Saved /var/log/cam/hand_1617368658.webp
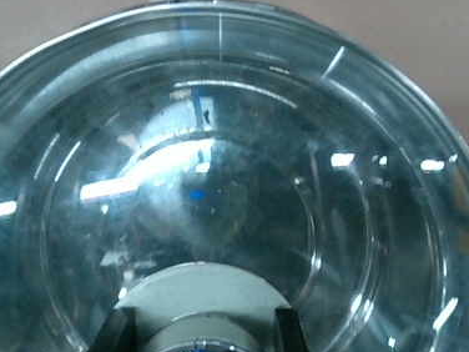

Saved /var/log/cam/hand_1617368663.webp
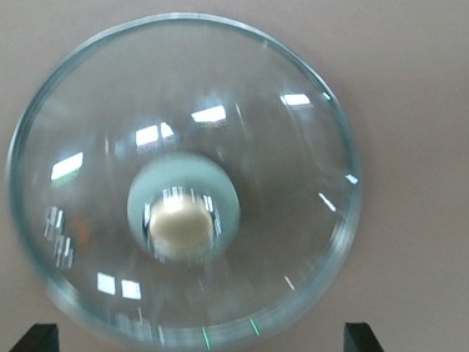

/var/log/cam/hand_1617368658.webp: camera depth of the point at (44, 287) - 20.7 cm
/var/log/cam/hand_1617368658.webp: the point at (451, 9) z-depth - 31.6 cm
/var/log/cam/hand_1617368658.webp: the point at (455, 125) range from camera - 32.8 cm
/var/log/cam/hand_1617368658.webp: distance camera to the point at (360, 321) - 21.5 cm
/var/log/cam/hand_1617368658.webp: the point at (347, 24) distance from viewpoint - 31.3 cm
